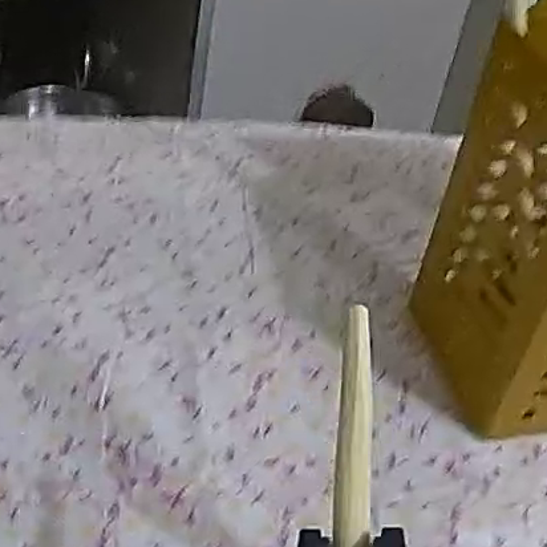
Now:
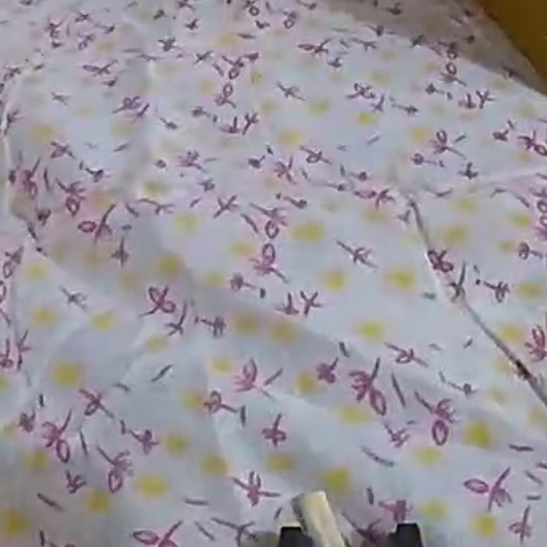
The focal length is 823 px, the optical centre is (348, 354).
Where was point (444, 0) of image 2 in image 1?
[404, 341]
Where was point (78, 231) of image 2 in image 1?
[159, 498]
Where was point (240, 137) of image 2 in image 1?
[261, 441]
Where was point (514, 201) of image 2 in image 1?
[435, 513]
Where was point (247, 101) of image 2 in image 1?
[266, 412]
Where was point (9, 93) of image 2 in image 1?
[104, 377]
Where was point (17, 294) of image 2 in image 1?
[118, 537]
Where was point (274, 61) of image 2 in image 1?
[284, 380]
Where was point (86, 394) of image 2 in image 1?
out of view
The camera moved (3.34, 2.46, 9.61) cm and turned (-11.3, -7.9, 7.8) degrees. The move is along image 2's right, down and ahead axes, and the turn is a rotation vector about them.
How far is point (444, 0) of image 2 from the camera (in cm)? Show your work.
Match in image 1: (404, 341)
Lens distortion: too large to triangulate
Estimated depth ≈ 21.2 cm
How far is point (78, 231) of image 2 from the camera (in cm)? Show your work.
Match in image 1: (159, 498)
Lens distortion: too large to triangulate
Estimated depth ≈ 15.9 cm
